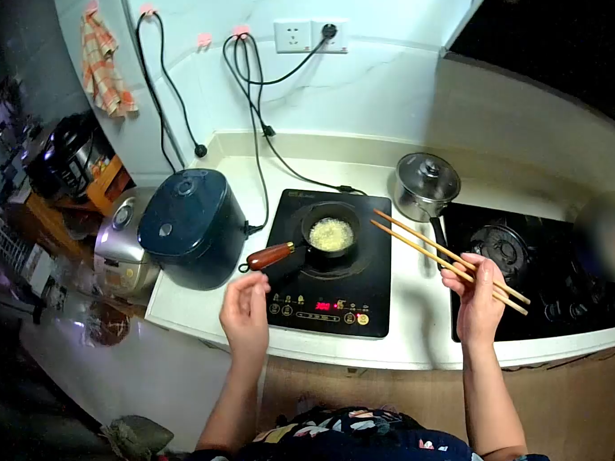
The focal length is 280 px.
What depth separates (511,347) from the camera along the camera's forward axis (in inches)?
16.75

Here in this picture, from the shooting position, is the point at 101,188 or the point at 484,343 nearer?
the point at 484,343

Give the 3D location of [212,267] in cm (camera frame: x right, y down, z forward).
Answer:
(-19.6, 7.6, 53.7)

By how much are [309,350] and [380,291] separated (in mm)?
186

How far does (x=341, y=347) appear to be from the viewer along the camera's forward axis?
51.4 cm

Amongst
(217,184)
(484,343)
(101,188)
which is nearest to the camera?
(484,343)

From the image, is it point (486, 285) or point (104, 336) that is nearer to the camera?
point (486, 285)

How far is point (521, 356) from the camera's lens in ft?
1.345

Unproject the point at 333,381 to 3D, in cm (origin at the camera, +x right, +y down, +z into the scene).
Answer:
(10.2, 68.5, 111.0)

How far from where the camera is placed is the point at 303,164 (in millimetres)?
790

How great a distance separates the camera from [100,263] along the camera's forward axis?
0.583 metres

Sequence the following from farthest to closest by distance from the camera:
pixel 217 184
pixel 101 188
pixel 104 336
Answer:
1. pixel 104 336
2. pixel 101 188
3. pixel 217 184

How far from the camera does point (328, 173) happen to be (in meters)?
0.763

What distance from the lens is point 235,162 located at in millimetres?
823

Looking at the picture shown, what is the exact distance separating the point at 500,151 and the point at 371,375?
1054mm

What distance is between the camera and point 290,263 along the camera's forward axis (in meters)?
0.569

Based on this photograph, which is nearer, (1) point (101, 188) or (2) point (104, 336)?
(1) point (101, 188)

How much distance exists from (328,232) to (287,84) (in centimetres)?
38.9

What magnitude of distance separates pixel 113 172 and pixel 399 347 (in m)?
0.918

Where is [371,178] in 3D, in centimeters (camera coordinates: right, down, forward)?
(17.9, -14.7, 74.7)

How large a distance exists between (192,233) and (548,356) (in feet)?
2.673

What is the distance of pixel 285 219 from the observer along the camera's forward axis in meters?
0.629

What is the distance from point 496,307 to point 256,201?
0.624 metres
